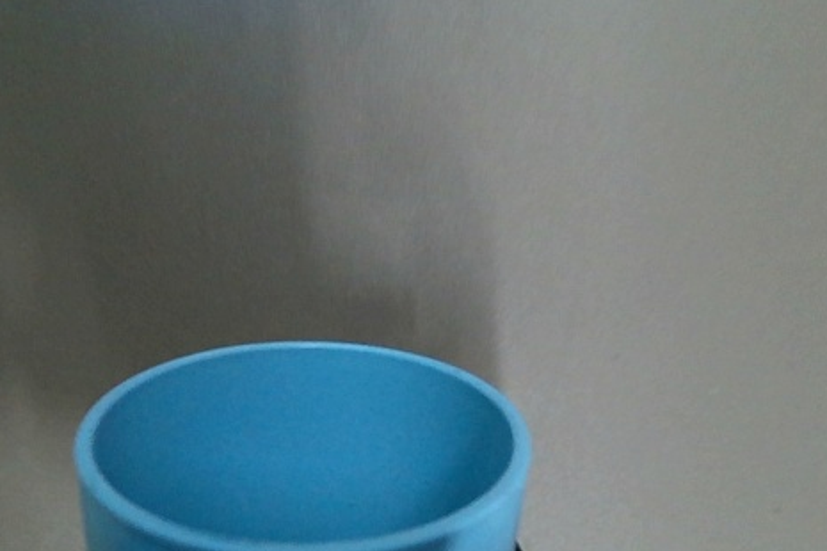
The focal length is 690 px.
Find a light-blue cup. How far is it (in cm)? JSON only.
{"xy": [303, 505], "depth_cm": 16.3}
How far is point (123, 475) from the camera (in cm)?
13.4
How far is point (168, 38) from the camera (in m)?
0.167
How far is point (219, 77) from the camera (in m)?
0.168
